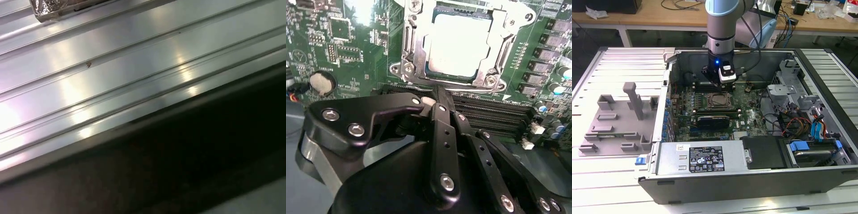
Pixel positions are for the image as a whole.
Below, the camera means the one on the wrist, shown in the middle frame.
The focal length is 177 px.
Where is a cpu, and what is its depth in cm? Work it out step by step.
Pixel: (458, 44)
Edge pixels: (454, 75), (462, 16)
Apparent size = √((462 − 454)² + (75 − 16)²) = 60 px
Actual size ≈ 4.4 cm
Depth = focal length × actual size ÷ apparent size = 177 × 4.4 ÷ 60 = 13.0 cm
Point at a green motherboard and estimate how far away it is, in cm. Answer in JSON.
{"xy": [353, 49], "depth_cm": 14.8}
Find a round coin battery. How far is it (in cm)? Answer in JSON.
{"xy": [323, 83], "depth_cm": 16.0}
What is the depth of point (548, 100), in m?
0.163
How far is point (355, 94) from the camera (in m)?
0.172
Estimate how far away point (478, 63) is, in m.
0.141
